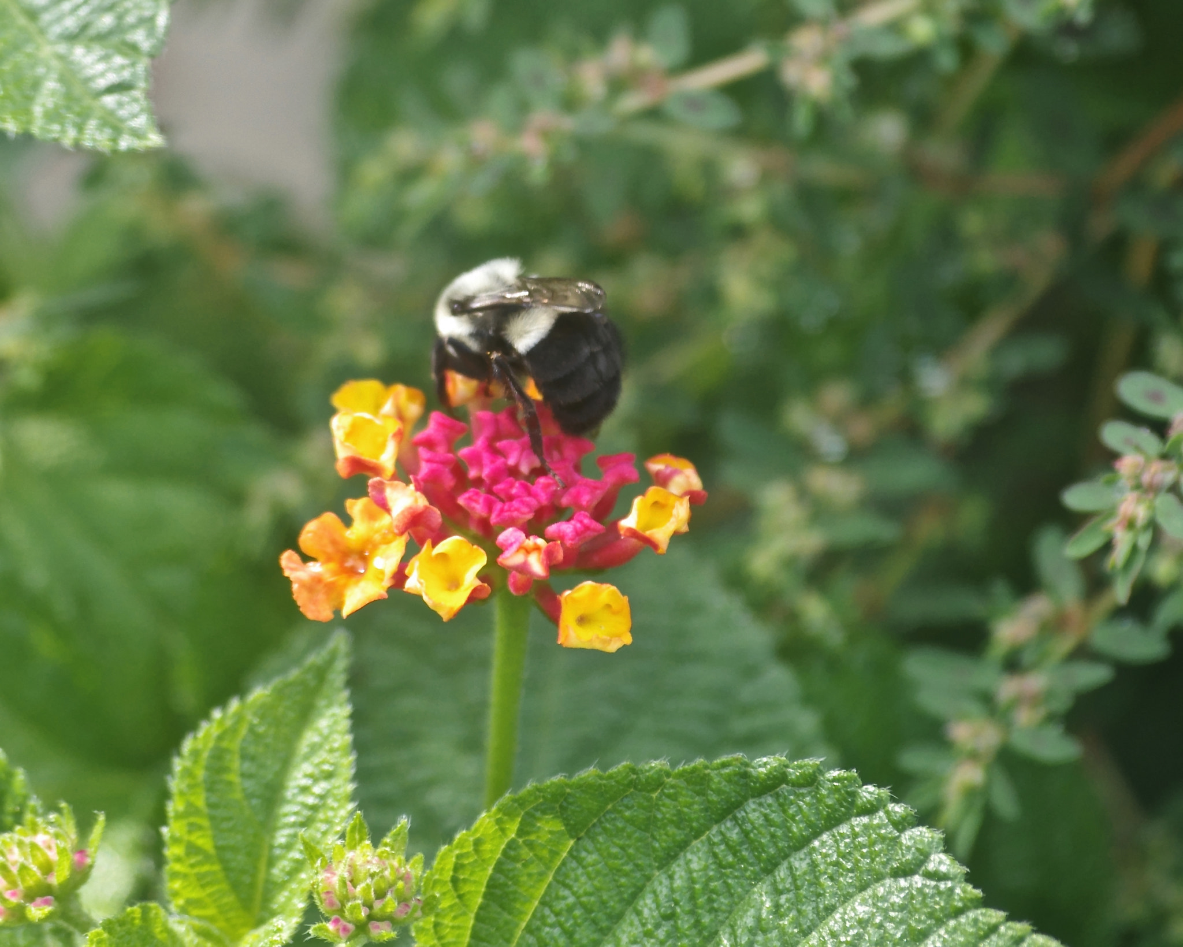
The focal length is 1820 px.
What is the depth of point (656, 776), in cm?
13.7
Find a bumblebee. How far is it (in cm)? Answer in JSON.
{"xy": [531, 342], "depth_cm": 15.2}
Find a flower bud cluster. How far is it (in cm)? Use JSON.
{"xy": [482, 512], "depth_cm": 14.2}
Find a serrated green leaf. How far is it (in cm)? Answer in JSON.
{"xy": [565, 695], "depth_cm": 18.4}
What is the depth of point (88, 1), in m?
0.134
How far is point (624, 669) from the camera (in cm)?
18.5
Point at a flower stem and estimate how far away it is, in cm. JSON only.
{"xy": [504, 693], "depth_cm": 14.8}
